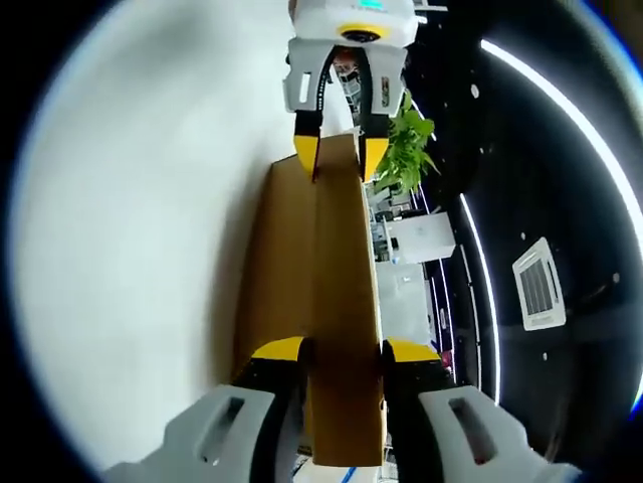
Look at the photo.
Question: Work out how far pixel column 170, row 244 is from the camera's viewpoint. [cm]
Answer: 10.9

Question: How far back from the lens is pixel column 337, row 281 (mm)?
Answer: 132

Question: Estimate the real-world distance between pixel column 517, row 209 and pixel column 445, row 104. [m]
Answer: 2.567

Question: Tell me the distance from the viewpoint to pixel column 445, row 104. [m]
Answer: 3.134

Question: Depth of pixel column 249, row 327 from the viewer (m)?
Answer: 0.148

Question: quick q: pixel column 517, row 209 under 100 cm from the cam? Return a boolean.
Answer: False

